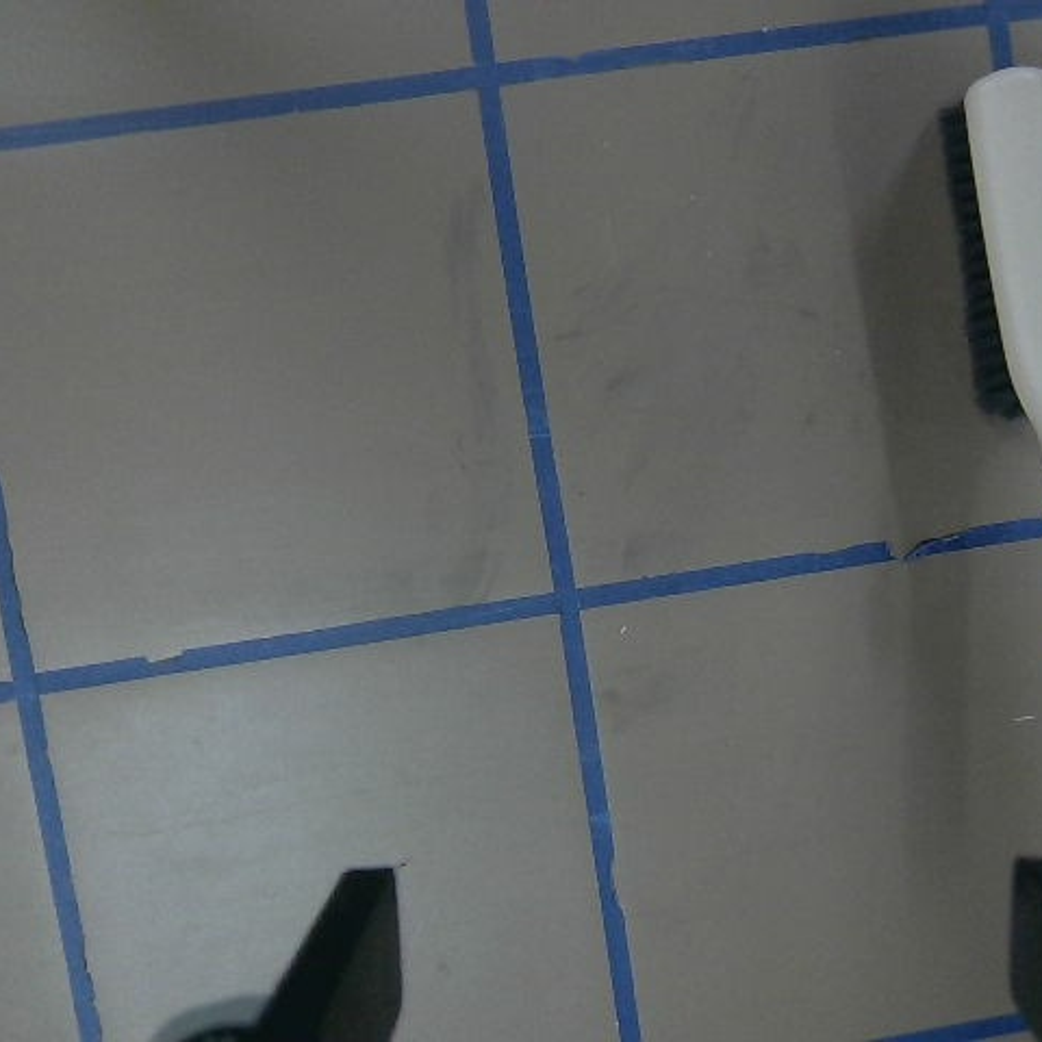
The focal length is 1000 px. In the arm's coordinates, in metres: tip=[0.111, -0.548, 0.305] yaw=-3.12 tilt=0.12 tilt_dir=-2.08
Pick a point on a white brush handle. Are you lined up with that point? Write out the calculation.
White brush handle: pixel (1034, 244)
Spot straight below the gripper: (615, 650)
Error right in the picture ≈ 0.178 m
Error up in the picture ≈ 0.174 m
Picture right, in the arm's axes = (cos(yaw), sin(yaw)) = (cos(-3.12), sin(-3.12)) = (-1.000, -0.022)
Picture up, in the arm's axes = (-sin(yaw), cos(yaw)) = (0.022, -1.000)
Move = error right × picture right + error up × picture up = 0.178 × (-1.000, -0.022) + 0.174 × (0.022, -1.000) = (-0.174, -0.178) m
Target = tip + move = (0.111, -0.548) + (-0.174, -0.178) = (-0.063, -0.726) m
Length of the move = √((-0.174)² + (-0.178)²) = 0.249 m
Lined up (within 0.02 m)? 0.249 ≥ 0.02, so no
